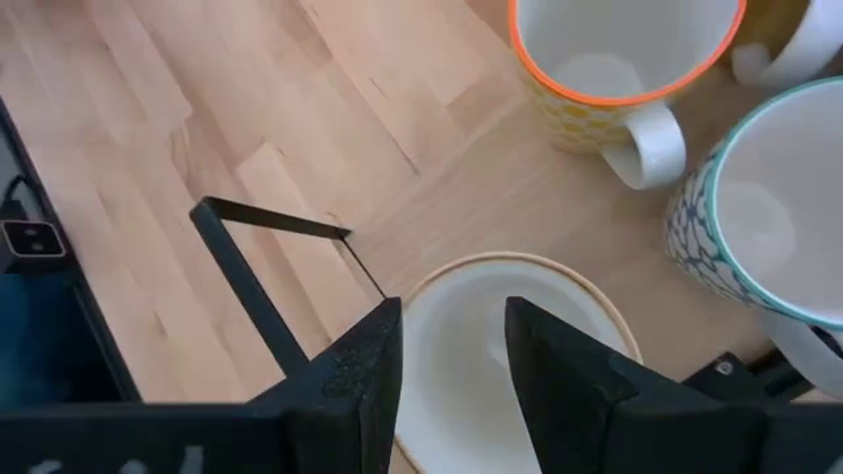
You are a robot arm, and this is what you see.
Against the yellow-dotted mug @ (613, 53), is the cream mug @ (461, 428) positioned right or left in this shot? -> left
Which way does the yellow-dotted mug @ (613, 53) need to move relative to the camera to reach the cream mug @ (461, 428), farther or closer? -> closer
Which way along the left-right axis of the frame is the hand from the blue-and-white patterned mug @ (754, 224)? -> left
